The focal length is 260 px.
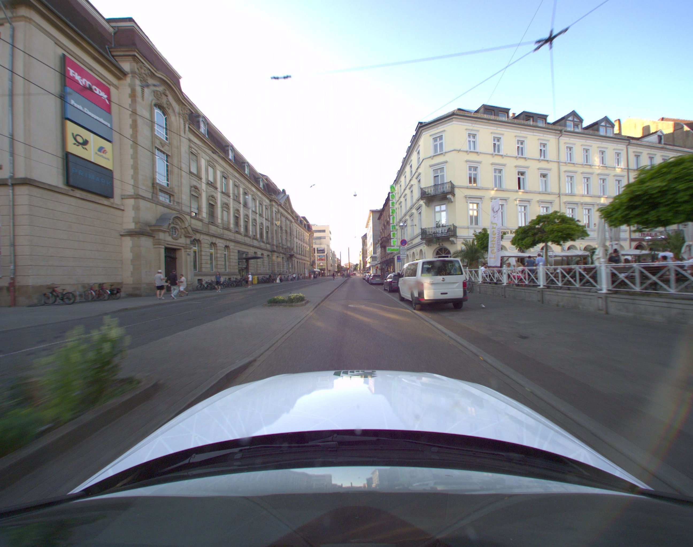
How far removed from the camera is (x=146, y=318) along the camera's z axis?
29.2ft

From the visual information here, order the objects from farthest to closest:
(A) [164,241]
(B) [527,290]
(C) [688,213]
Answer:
(A) [164,241] > (B) [527,290] > (C) [688,213]

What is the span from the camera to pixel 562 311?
26.4ft

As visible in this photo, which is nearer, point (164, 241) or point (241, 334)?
point (241, 334)

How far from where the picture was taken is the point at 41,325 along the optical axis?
8.30 metres

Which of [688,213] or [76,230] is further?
[76,230]

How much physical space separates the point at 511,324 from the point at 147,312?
43.0ft

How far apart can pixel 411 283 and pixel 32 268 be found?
20382 mm

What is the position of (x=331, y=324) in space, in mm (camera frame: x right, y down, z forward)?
(-578, 1496, 7540)

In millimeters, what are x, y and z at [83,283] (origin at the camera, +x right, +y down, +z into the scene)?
(-17435, 767, 16877)

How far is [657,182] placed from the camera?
19.7 ft

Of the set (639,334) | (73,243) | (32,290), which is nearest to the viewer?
(639,334)

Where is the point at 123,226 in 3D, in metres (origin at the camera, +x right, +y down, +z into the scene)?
(-17.41, -3.43, 19.80)

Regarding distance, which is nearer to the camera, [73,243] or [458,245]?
[73,243]

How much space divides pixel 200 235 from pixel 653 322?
109ft

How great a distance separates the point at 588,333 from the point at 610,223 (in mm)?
4459

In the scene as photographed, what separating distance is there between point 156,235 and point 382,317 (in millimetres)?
21311

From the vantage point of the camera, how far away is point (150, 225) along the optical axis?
67.7 feet

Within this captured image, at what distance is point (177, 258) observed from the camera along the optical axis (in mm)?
24104

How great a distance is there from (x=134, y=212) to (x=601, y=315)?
2732cm

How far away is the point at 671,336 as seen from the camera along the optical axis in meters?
4.95

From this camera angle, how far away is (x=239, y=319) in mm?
8309

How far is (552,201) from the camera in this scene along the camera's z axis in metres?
26.8
